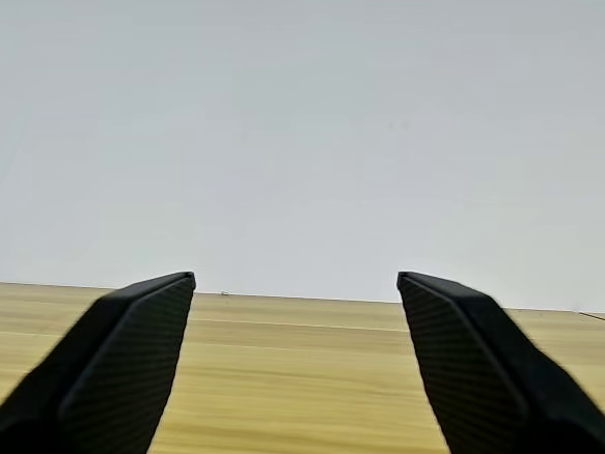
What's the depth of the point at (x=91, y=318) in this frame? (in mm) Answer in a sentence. The point at (x=91, y=318) lies at roughly 63 mm from the camera.
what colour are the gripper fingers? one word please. black
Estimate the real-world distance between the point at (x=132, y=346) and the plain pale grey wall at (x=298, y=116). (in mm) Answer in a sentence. The point at (x=132, y=346) and the plain pale grey wall at (x=298, y=116) sit about 585 mm from each other.
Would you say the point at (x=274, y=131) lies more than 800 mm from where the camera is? No
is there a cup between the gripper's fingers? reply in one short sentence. no, there's no cup between the fingers.
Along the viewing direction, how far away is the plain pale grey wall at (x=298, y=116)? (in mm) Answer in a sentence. From the lens, the plain pale grey wall at (x=298, y=116) is about 603 mm away.
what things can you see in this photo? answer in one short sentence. there's a wooden surface, a plain pale wall and two dark gripper fingers.
